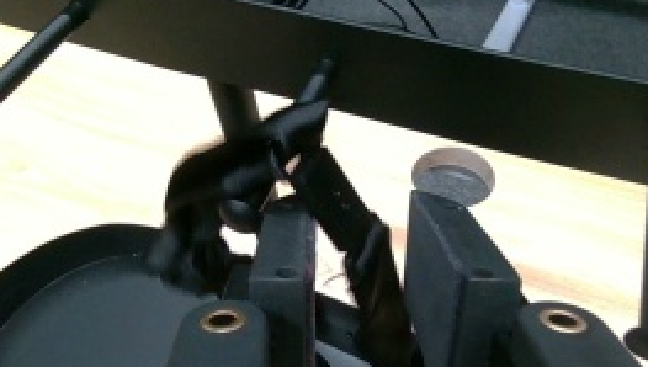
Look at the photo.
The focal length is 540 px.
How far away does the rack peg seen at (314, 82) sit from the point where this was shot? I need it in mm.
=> 111 mm
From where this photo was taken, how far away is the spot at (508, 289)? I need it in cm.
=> 7.4 cm
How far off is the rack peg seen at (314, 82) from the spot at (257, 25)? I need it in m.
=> 0.017 m
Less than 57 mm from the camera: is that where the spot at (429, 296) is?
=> nope
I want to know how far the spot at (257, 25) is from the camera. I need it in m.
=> 0.114 m
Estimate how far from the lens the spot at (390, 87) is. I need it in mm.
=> 112 mm
